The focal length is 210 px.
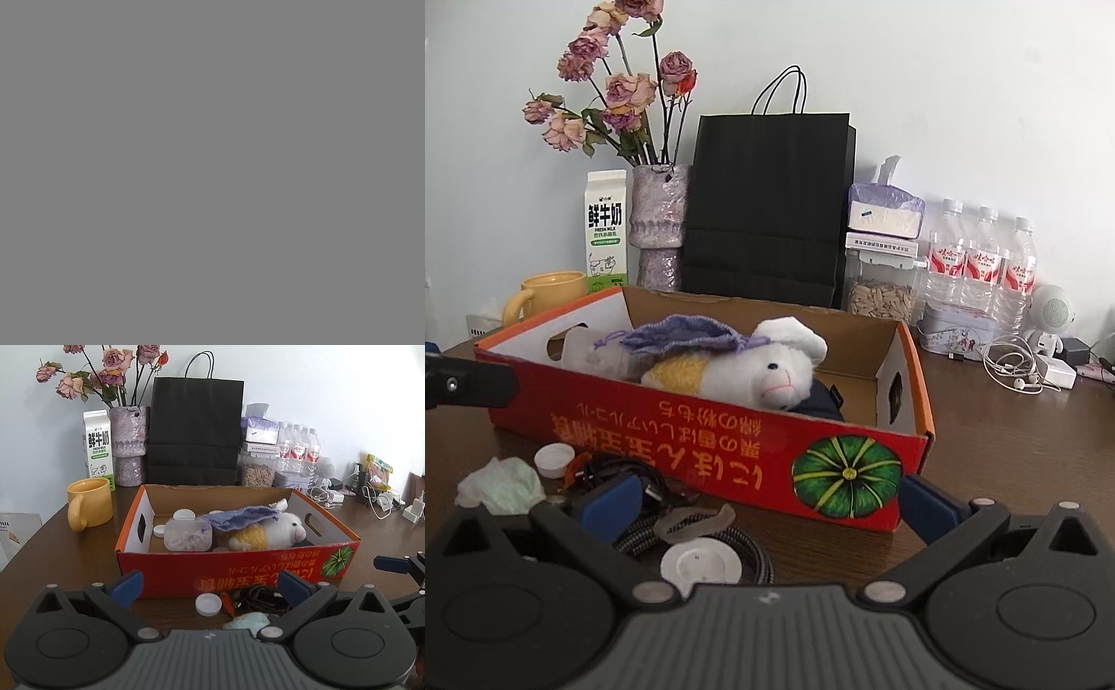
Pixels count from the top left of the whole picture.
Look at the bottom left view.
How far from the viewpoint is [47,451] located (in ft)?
1.95

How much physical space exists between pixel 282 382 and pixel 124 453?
561 millimetres

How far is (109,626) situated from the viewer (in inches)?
2.22

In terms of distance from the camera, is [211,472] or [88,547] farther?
[211,472]

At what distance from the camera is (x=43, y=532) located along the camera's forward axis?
33.0 cm

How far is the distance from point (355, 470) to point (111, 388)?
0.92 metres

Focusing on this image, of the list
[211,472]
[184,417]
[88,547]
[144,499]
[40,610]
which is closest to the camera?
[40,610]

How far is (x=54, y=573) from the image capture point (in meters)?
0.24

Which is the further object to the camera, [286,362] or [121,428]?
[286,362]

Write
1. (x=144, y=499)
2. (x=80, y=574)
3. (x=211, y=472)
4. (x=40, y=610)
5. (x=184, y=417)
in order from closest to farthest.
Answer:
1. (x=40, y=610)
2. (x=80, y=574)
3. (x=144, y=499)
4. (x=184, y=417)
5. (x=211, y=472)

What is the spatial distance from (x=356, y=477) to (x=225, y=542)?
2.475ft

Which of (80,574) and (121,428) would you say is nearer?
(80,574)

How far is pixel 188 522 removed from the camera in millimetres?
273

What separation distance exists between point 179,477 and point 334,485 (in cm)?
57.0

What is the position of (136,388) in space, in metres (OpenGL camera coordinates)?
(-0.198, 0.337, -0.450)

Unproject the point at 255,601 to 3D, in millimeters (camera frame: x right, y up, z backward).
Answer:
(47, -92, -216)

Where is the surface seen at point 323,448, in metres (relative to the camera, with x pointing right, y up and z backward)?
(0.422, 0.263, -0.698)

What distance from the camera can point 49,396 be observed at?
50.2cm

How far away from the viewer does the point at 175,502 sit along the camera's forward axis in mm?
415

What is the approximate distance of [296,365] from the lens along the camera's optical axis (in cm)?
55.4

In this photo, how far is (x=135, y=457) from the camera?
560 mm

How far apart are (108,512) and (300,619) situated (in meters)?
0.41
